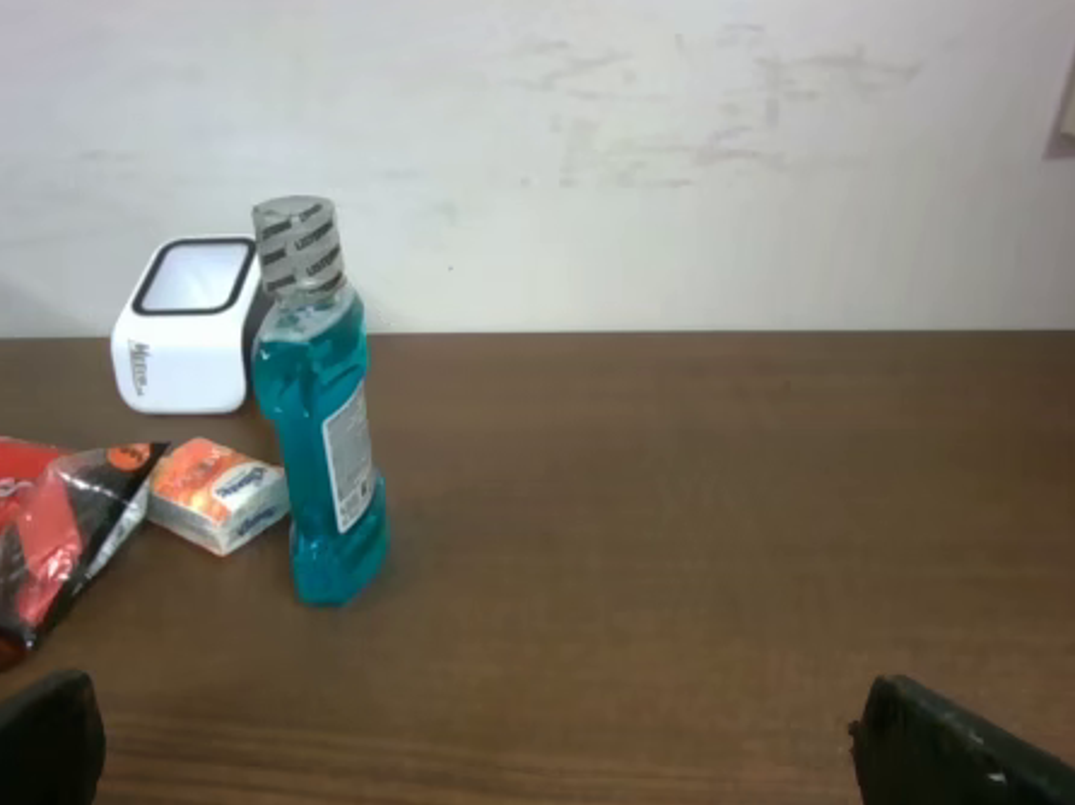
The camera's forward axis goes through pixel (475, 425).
Q: What are the coordinates, in meters, of the blue bottle in a camera-centered frame with axes x right, y forward, z up?
A: (-0.061, 0.297, 0.028)
